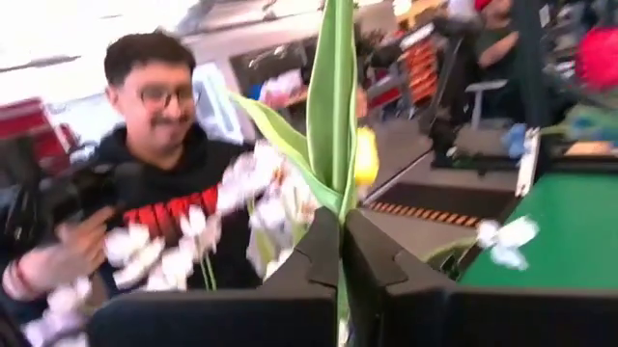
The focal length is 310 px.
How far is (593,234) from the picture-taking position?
0.493 metres

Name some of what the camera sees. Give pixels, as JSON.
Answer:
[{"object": "black hoodie", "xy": [196, 169]}]

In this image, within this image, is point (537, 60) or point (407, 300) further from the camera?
point (537, 60)

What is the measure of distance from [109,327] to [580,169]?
87.3 centimetres

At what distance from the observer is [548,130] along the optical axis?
2.238ft

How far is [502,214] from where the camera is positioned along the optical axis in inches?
24.31

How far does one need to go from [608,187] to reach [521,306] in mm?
773

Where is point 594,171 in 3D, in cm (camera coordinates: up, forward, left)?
(0.5, 64.3, -59.4)

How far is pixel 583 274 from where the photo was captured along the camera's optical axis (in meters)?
0.433

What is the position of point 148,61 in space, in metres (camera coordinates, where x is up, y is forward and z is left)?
(0.197, 0.546, 0.278)

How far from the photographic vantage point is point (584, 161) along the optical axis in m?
0.662

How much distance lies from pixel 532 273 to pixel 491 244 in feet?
0.285

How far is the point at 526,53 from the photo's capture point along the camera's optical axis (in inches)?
25.63

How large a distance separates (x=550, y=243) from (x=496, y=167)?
34.3 cm

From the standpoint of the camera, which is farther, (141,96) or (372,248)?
(141,96)

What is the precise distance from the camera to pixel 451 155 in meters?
0.920

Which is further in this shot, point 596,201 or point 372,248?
point 596,201

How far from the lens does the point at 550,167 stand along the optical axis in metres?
0.704
